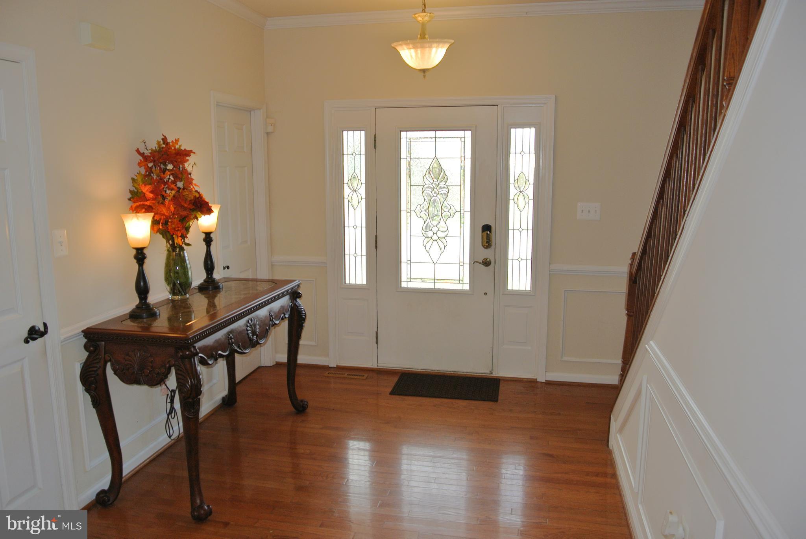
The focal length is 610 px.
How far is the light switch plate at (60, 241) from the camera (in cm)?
268.5
